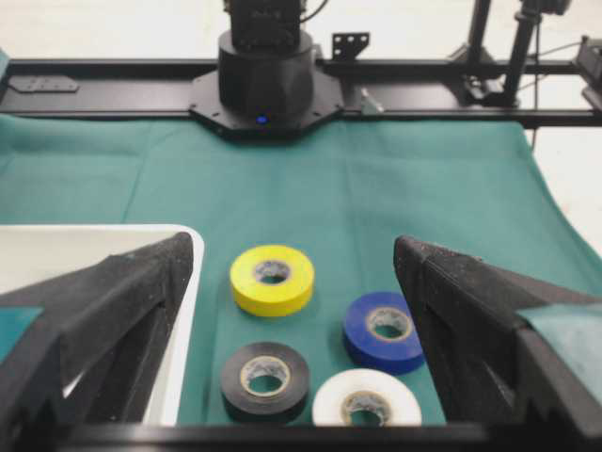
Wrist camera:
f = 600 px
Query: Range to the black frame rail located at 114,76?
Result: 909 mm
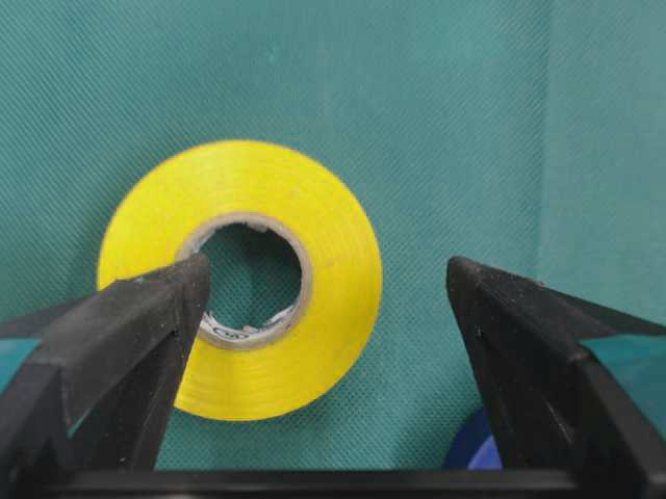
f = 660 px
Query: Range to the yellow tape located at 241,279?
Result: 203 mm
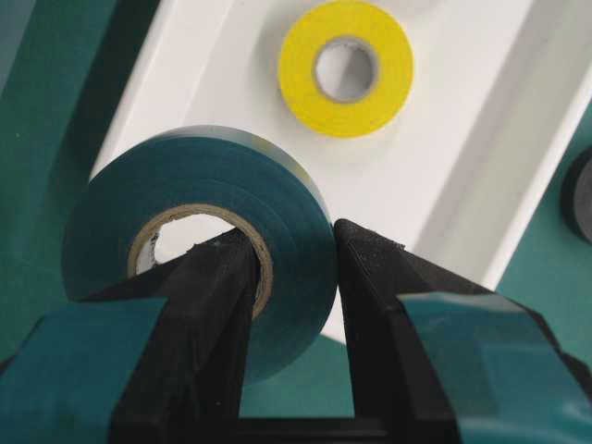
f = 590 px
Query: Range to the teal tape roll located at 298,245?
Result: 152 mm
